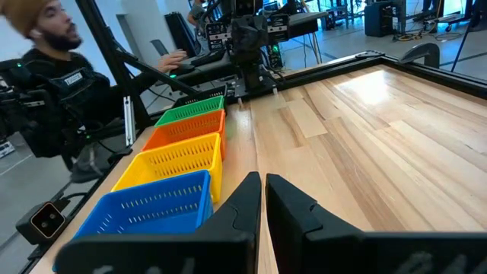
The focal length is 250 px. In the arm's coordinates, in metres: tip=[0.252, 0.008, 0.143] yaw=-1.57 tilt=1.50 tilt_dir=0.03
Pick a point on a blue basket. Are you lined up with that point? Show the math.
Blue basket: pixel (164, 206)
Spot straight below the gripper: below the image
Offset right in the image ≈ -0.152 m
Offset up in the image ≈ 0.168 m
Image right, in the arm's axes = (cos(yaw), sin(yaw)) = (cos(-1.57), sin(-1.57)) = (0.001, -1.000)
Image up, in the arm's axes = (-sin(yaw), cos(yaw)) = (1.000, 0.001)
Move = offset right × image right + offset up × image up = -0.152 × (0.001, -1.000) + 0.168 × (1.000, 0.001) = (0.168, 0.152) m
New position = tip + move = (0.252, 0.008) + (0.168, 0.152) = (0.420, 0.160) m
Length of the move = √(0.168² + 0.152²) = 0.227 m
Lined up (within 0.02 m)? 0.227 ≥ 0.02, so no
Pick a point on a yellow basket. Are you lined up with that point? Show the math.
Yellow basket: pixel (192, 155)
Spot straight below the gripper: below the image
Offset right in the image ≈ -0.132 m
Offset up in the image ≈ 0.280 m
Image right, in the arm's axes = (cos(yaw), sin(yaw)) = (cos(-1.57), sin(-1.57)) = (0.001, -1.000)
Image up, in the arm's axes = (-sin(yaw), cos(yaw)) = (1.000, 0.001)
Move = offset right × image right + offset up × image up = -0.132 × (0.001, -1.000) + 0.280 × (1.000, 0.001) = (0.280, 0.132) m
New position = tip + move = (0.252, 0.008) + (0.280, 0.132) = (0.532, 0.140) m
Length of the move = √(0.280² + 0.132²) = 0.310 m
Lined up (within 0.02 m)? 0.310 ≥ 0.02, so no
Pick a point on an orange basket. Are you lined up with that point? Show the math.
Orange basket: pixel (207, 124)
Spot straight below the gripper: below the image
Offset right in the image ≈ -0.119 m
Offset up in the image ≈ 0.398 m
Image right, in the arm's axes = (cos(yaw), sin(yaw)) = (cos(-1.57), sin(-1.57)) = (0.001, -1.000)
Image up, in the arm's axes = (-sin(yaw), cos(yaw)) = (1.000, 0.001)
Move = offset right × image right + offset up × image up = -0.119 × (0.001, -1.000) + 0.398 × (1.000, 0.001) = (0.398, 0.119) m
New position = tip + move = (0.252, 0.008) + (0.398, 0.119) = (0.650, 0.127) m
Length of the move = √(0.398² + 0.119²) = 0.415 m
Lined up (within 0.02 m)? 0.415 ≥ 0.02, so no
